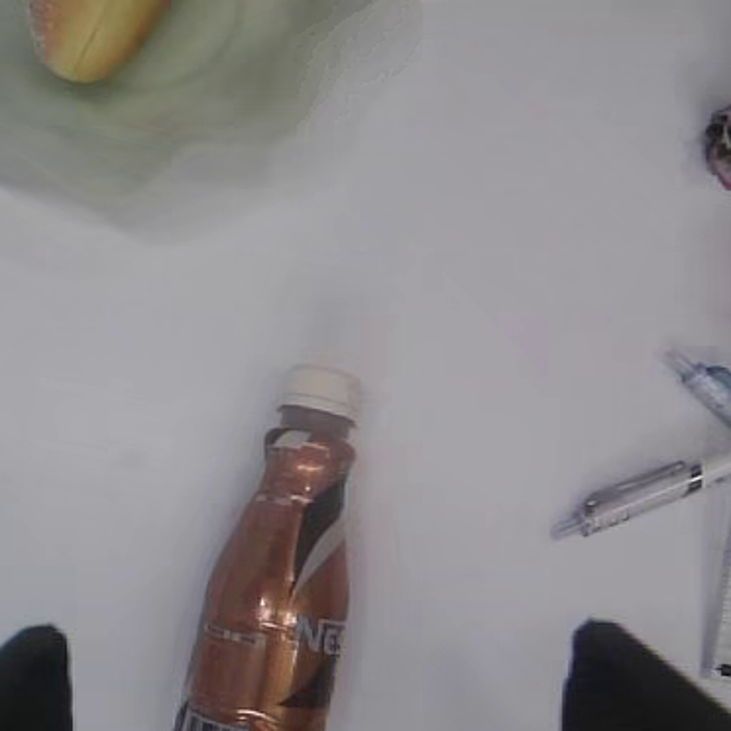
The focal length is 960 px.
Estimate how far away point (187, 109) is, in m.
0.431
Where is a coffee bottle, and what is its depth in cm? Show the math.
Location: (268, 637)
Edges: (214, 566), (348, 597)
Apparent size = sqrt((348 - 214)^2 + (597 - 566)^2) = 138 px
Real size ≈ 5.4 cm
Depth = focal length * real size / apparent size = 960 * 5.4 / 138 = 37.6 cm
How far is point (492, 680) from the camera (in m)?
0.410
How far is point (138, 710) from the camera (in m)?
0.413
